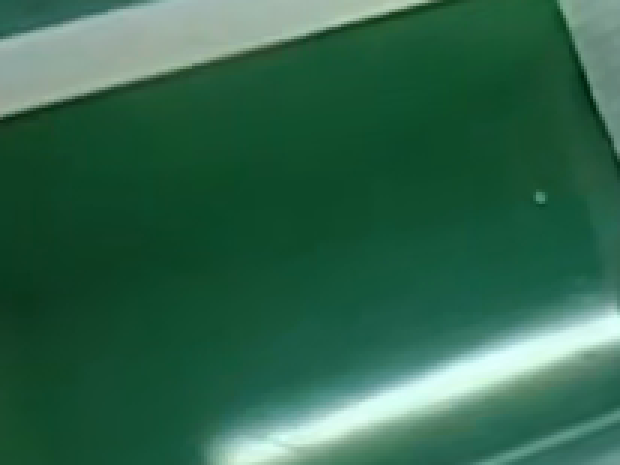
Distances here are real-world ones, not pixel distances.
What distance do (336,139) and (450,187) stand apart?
0.189 ft

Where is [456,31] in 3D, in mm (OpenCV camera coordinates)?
(67, -92, 773)

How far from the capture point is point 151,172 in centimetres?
79.1

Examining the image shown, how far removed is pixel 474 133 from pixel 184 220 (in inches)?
5.59

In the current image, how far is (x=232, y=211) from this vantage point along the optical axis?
0.80 m

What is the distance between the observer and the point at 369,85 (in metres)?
0.78

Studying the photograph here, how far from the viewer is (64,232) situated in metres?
0.79

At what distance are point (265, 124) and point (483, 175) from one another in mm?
104

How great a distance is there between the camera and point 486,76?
77.4 cm

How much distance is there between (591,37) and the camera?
0.75m

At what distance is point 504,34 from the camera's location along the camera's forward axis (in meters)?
0.77

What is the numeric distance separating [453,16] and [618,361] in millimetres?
181

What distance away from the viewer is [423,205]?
0.79 meters

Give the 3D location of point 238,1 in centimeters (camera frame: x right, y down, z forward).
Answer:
(-3.3, -10.5, 78.2)

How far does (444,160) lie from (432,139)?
11 millimetres

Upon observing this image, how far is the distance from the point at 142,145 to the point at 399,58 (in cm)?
12.6

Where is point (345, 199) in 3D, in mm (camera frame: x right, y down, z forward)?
(17, -15, 794)

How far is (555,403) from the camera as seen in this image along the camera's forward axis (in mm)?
823
